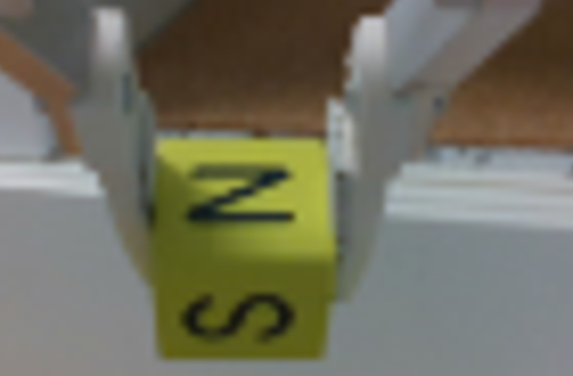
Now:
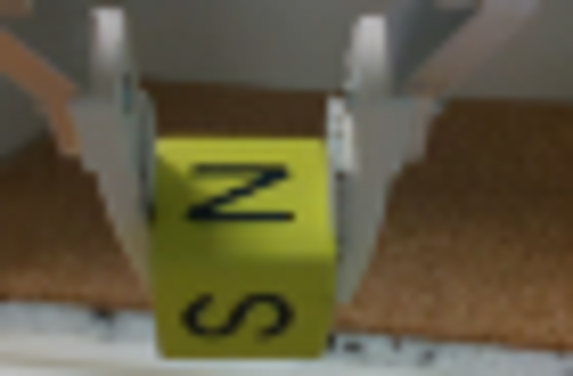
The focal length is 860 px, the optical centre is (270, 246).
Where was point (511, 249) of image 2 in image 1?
[531, 93]
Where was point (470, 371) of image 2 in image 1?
[504, 166]
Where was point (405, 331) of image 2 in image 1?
[461, 141]
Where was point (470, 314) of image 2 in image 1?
[504, 131]
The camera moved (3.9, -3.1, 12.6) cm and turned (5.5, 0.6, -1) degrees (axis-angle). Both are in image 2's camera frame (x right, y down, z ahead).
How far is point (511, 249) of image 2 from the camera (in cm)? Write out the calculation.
In image 1: (531, 93)
Lens distortion: small
With the camera's turn undone = (531, 93) rotated by (-5.5, -0.6, 1) degrees = (520, 182)
Parallax in y = 182 - 249 = -67 px
Pixels from centre = 182 - 246 = -64 px
Depth = (focal length × move down - pixels from centre × move ahead) / parallax = (860 × (-3.1) - (-64) × 12.6) / (-67) = (-2666 - (-806.4)) / (-67) = -1859.6 / (-67) = 27.8 cm
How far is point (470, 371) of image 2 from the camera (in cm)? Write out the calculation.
In image 1: (504, 166)
Lens distortion: small
With the camera's turn undone = (504, 166) rotated by (-5.5, -0.6, 1) degrees = (494, 253)
Parallax in y = 253 - 371 = -118 px
Pixels from centre = 253 - 246 = 7 px
Depth = (focal length × move down - pixels from centre × move ahead) / parallax = (860 × (-3.1) - 7 × 12.6) / (-118) = (-2666 - 88.2) / (-118) = -2754.2 / (-118) = 23.3 cm
